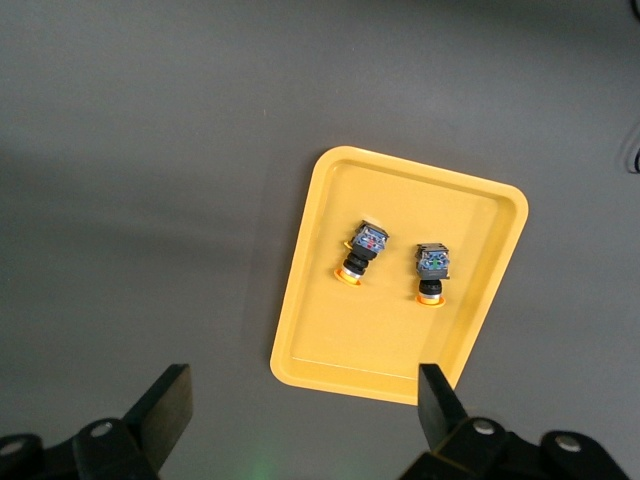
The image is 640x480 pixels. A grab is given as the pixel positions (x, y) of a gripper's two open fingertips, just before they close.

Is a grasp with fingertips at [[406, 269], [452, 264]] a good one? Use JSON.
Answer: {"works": true}

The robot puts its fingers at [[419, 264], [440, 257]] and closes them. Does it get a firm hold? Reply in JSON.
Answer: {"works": false, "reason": "too_narrow"}

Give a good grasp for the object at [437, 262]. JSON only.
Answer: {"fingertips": [[407, 260], [450, 257]]}

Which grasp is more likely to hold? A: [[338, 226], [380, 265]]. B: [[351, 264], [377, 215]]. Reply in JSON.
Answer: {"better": "A", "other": "finger_hits_object"}

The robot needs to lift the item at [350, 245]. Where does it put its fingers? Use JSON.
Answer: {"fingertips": [[337, 240], [377, 259]]}

